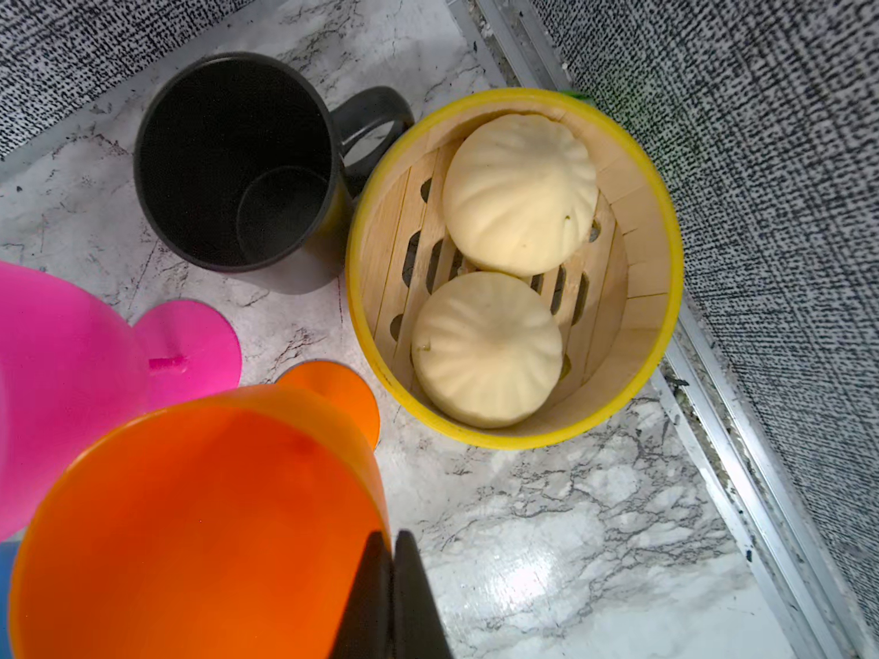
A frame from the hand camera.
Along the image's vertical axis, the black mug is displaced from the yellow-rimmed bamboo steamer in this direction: up.
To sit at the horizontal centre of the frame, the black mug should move right.
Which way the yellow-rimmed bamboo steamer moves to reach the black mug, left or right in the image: left.
